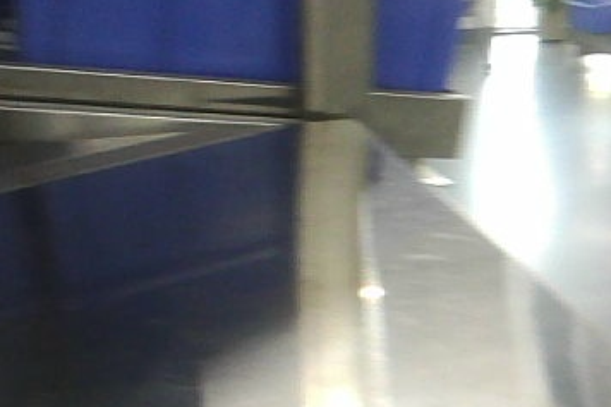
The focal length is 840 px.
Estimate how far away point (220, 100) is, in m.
0.83
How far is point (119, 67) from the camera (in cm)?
81.5
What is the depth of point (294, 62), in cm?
87.0
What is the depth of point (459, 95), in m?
0.93
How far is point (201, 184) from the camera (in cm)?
89.4
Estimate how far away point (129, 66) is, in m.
0.82
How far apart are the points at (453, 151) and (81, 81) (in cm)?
38.7
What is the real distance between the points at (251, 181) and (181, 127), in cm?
12.0
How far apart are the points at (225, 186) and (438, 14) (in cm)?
29.0
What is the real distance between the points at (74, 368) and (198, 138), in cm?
45.5
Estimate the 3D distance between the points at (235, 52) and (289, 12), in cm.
6.7
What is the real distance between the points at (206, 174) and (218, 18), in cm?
16.0
